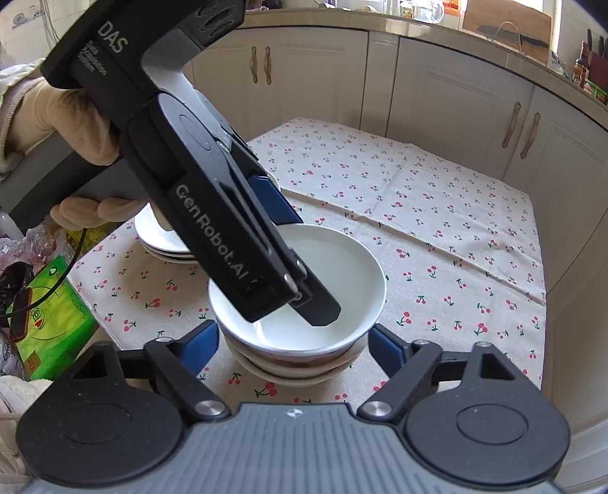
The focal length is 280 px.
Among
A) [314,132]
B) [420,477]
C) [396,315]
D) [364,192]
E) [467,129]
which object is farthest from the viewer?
[467,129]

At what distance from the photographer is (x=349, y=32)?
1.924 feet

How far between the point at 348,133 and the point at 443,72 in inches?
13.70

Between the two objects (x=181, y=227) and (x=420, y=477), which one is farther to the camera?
(x=181, y=227)

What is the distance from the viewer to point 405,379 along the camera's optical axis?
6.9 centimetres

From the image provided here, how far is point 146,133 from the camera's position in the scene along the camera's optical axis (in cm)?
7.1

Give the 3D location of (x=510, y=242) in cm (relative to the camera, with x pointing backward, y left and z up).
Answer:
(-32.1, -31.0, 2.6)

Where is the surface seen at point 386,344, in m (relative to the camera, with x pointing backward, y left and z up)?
(-0.110, -0.038, -0.035)

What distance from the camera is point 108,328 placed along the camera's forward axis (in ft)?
0.800

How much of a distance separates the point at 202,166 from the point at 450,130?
794 millimetres

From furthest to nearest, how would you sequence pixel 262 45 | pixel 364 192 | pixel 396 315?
pixel 262 45 → pixel 364 192 → pixel 396 315

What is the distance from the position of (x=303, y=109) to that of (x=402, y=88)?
345mm

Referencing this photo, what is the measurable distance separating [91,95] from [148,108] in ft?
0.112

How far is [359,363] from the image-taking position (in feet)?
0.739

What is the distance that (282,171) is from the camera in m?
0.440

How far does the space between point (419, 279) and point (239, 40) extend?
0.976 meters

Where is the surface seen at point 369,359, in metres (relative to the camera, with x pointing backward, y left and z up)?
(-0.228, -0.064, -0.085)

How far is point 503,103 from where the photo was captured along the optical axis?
0.489 meters

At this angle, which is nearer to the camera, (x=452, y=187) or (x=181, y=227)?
(x=181, y=227)

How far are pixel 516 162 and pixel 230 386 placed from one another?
0.833 m

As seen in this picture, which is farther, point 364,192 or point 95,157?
point 364,192

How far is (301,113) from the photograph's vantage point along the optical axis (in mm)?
865

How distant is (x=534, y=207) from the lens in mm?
599
